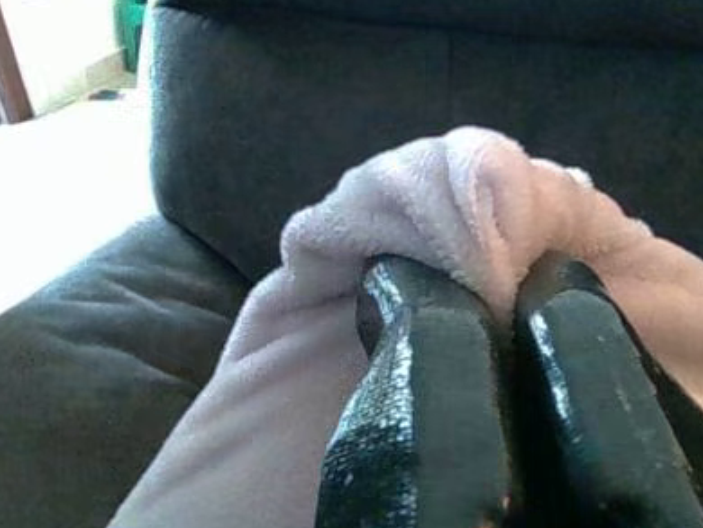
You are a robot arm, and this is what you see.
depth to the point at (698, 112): 44.5 centimetres
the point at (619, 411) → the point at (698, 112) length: 44.6 centimetres
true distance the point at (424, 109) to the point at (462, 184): 41.8 centimetres
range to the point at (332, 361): 11.1 centimetres
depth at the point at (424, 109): 49.5 centimetres
